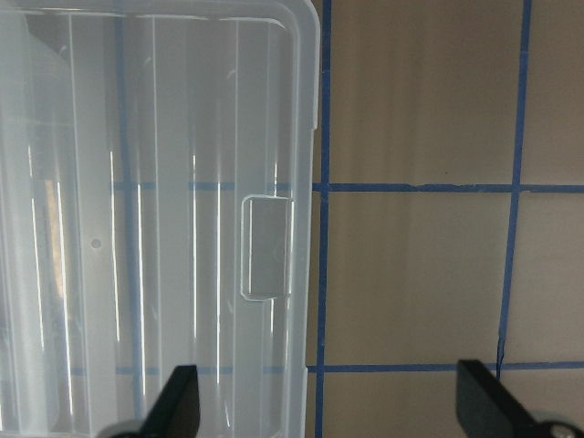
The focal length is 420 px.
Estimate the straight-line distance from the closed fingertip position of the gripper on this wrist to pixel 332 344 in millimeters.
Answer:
411

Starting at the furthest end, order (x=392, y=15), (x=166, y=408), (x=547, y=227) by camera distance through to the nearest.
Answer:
(x=547, y=227)
(x=392, y=15)
(x=166, y=408)

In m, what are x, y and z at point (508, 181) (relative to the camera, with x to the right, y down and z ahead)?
(0.266, -0.049, 0.523)

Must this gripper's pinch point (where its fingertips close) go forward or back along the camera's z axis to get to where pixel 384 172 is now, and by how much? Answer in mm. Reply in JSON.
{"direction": "forward", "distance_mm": 355}

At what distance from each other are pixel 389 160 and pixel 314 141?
0.306 ft

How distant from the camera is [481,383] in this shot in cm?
12.7

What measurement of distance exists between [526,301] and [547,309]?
1.29 inches

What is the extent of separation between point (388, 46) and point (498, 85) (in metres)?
0.140

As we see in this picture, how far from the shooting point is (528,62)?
497mm

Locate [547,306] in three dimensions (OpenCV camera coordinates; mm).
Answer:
(336, 113, 557)

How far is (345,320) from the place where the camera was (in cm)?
55.0

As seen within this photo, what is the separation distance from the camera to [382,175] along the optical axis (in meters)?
0.517

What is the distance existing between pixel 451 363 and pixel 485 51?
0.396 meters

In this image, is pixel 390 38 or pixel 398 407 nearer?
pixel 390 38

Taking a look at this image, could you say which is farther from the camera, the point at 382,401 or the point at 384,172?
the point at 382,401

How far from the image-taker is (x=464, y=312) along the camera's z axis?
55.3 cm

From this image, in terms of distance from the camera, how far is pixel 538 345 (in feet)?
1.863

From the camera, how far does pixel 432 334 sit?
0.558 metres

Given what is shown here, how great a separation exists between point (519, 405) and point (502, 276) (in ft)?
1.574

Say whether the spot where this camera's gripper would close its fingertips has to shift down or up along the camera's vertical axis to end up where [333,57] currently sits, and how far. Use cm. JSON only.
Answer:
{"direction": "up", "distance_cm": 24.6}

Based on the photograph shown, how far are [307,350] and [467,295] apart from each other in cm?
22.0

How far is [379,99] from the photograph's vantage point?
500 millimetres

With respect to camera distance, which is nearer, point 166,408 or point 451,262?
point 166,408

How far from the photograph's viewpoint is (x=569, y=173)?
1.720 ft

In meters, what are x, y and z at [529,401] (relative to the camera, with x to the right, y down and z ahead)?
(0.328, 0.250, 0.584)

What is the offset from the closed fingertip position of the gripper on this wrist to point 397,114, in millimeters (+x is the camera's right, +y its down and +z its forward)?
(112, -184, 343)

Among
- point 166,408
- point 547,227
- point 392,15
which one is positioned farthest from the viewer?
point 547,227
